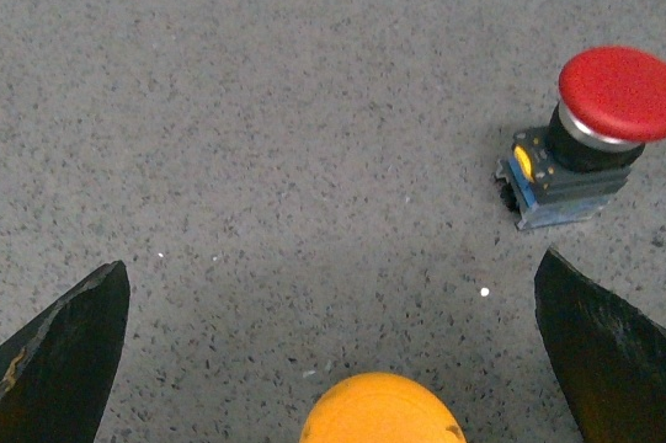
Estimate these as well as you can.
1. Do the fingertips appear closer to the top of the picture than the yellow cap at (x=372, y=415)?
yes
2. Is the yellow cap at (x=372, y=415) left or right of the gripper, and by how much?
right 1.1 centimetres
